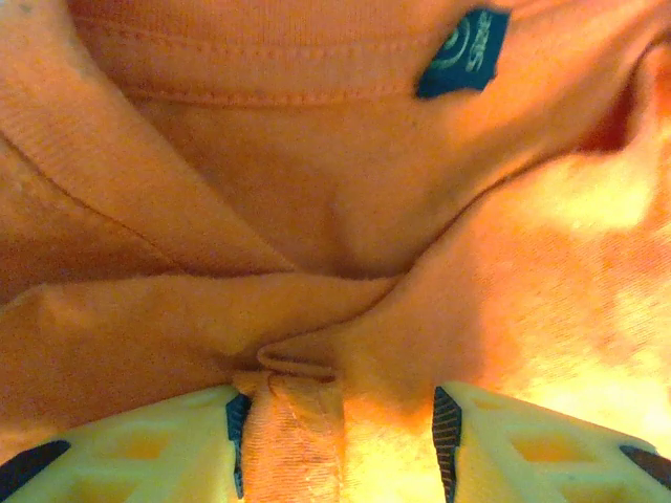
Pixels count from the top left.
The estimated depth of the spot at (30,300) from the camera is seventy-two millimetres.
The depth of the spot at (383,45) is eighty-seven millimetres.
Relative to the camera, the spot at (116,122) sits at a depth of seventy-two millimetres.
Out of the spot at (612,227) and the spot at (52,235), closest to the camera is the spot at (52,235).
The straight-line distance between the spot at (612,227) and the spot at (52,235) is one hundred twenty-four millimetres.
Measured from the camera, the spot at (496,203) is ninety-six millimetres away.
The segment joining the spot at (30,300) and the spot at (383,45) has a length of eighty-five millimetres.
